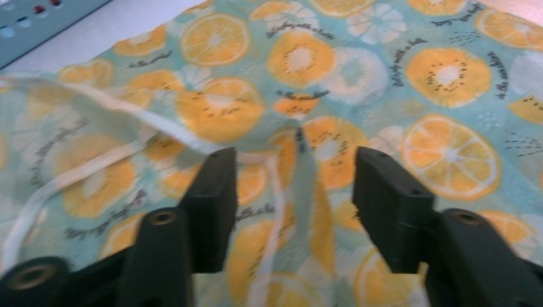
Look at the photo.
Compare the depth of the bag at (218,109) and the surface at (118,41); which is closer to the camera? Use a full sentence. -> Of the bag at (218,109) and the surface at (118,41), the shallower in depth is the bag at (218,109).
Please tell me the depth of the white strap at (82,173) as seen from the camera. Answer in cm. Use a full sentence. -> Along the camera's viewing axis, the white strap at (82,173) is 16.8 cm out.
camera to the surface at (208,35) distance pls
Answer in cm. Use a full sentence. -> The camera's distance to the surface at (208,35) comes out to 21.3 cm.
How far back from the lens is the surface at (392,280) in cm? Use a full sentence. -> The distance between the lens and the surface at (392,280) is 12.7 cm.
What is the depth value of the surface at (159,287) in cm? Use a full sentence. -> The distance between the lens and the surface at (159,287) is 4.9 cm.
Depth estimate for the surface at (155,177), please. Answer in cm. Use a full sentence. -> The camera's distance to the surface at (155,177) comes out to 16.4 cm.
